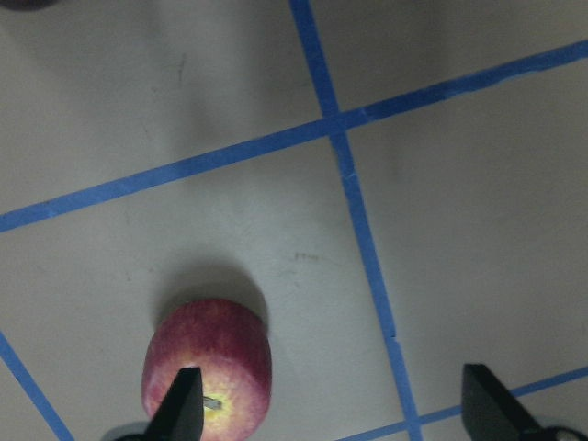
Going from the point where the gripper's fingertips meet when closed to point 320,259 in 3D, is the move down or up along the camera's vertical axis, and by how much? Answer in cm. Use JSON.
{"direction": "up", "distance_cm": 3.4}

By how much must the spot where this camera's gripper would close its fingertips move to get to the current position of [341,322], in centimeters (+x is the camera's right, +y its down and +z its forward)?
(1.8, 0.9, 12.5)

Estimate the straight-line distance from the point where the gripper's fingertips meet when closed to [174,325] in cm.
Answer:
11.4

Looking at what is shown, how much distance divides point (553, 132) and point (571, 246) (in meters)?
0.081

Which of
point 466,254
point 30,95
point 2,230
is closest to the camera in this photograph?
point 30,95

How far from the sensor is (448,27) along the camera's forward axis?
0.224 metres

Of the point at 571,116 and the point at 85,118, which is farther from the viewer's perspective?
the point at 571,116

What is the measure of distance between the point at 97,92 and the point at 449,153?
196 mm

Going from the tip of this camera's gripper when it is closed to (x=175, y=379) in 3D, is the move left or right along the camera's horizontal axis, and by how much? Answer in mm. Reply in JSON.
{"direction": "left", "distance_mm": 51}

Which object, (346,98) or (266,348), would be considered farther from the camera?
(266,348)

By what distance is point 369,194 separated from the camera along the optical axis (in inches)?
9.98

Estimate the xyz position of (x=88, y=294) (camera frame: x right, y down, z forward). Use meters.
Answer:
(-0.127, 0.044, 0.260)

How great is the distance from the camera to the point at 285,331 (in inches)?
11.14

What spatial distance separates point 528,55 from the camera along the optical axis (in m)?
0.233

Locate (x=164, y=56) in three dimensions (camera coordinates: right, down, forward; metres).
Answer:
(-0.067, -0.084, 0.216)

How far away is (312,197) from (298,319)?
8.5cm

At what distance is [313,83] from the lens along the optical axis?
0.748ft

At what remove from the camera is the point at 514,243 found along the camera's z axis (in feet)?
0.902

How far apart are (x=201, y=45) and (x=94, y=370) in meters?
0.216

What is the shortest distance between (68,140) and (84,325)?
0.117 metres

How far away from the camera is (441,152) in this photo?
0.248 m

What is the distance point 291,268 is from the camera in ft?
0.875

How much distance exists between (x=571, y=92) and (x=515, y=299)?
13.7cm

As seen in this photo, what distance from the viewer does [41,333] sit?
0.267 metres

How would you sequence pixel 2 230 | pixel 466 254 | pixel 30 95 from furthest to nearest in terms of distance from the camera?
1. pixel 466 254
2. pixel 2 230
3. pixel 30 95

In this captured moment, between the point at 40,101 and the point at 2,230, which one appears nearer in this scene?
the point at 40,101

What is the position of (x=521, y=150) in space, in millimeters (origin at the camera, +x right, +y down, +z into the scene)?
(133, -43, 252)
